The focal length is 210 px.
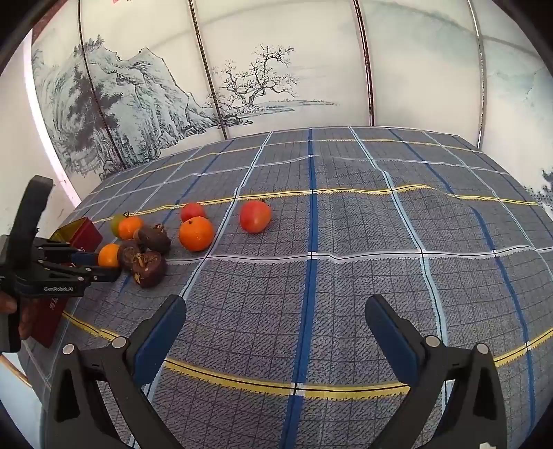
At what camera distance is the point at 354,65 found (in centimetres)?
44.8

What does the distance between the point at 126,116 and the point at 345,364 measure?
3.126 ft

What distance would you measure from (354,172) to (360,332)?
9.15 inches

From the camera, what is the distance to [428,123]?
0.51 meters

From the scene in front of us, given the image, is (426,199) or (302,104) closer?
(426,199)

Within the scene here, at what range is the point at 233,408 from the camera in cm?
10.1

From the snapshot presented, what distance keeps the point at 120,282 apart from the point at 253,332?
0.18 m

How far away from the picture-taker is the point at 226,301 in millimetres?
167

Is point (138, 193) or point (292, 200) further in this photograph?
point (138, 193)

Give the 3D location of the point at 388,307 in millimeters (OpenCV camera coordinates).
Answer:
(51, 33, 83)

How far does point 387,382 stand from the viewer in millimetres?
95

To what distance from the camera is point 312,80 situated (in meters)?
0.51

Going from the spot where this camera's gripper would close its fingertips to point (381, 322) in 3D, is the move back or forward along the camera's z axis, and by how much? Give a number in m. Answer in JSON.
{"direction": "back", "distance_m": 0.048}

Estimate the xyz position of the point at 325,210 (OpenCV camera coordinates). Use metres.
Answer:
(0.056, -0.027, 0.233)

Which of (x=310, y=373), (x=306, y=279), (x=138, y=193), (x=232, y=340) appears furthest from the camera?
(x=138, y=193)

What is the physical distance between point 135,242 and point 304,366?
22.1 centimetres

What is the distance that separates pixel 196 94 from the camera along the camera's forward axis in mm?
570

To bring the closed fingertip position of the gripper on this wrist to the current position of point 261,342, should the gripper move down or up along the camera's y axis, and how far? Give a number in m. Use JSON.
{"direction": "down", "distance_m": 0.039}

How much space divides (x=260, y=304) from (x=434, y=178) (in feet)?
1.00

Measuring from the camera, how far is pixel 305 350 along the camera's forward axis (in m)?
0.12

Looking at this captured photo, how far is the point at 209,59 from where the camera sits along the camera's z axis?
19.13 inches

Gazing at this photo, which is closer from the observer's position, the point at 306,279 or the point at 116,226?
the point at 306,279

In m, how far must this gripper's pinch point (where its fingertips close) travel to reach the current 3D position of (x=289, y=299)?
0.03

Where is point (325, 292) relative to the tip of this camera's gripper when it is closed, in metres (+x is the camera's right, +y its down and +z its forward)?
(0.037, 0.008, 0.027)

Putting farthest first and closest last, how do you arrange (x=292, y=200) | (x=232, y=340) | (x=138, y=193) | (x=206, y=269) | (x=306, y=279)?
(x=138, y=193), (x=292, y=200), (x=206, y=269), (x=306, y=279), (x=232, y=340)

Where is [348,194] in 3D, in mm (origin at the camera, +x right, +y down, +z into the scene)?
(90, -49, 248)

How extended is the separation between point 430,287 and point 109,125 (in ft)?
3.46
